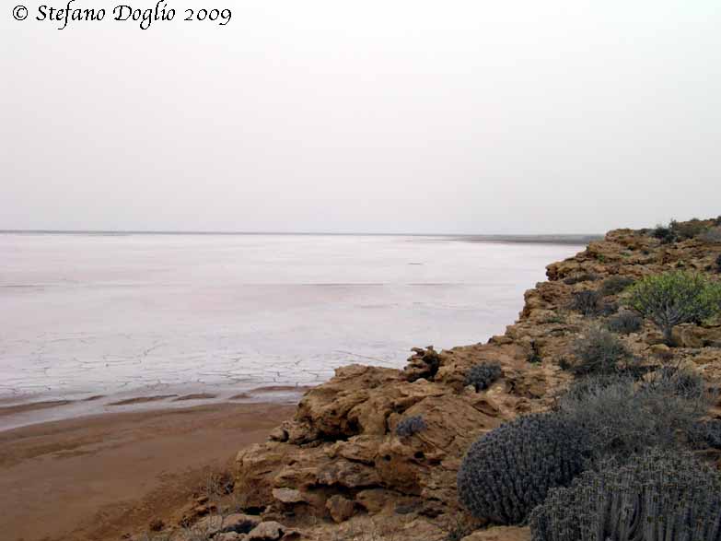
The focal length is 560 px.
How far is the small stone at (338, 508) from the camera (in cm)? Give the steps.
Edge pixels: (325, 506), (354, 506)
Real size ≈ 29.8 cm
Size in the image = 354 - 325 = 29 px
Distance = focal length * real size / size in the image = 560 * 29.8 / 29 = 575.4 cm
